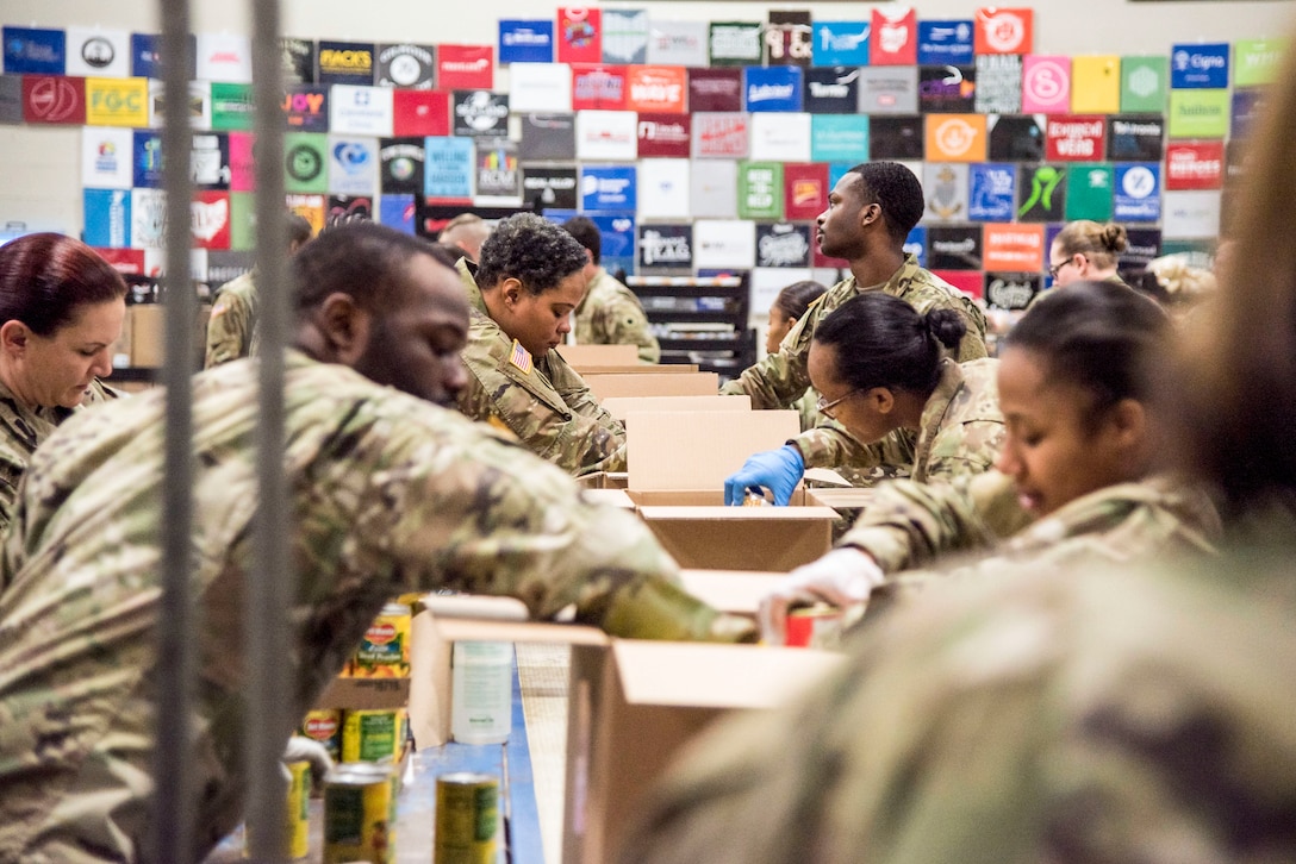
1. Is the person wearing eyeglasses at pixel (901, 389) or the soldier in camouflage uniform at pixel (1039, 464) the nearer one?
the soldier in camouflage uniform
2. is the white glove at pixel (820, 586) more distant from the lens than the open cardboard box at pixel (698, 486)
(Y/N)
N
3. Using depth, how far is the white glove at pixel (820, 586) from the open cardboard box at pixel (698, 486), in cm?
156.1 centimetres
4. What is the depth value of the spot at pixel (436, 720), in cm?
376.4 centimetres
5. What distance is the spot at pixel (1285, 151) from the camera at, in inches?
66.3 inches
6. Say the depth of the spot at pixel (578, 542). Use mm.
2313 millimetres
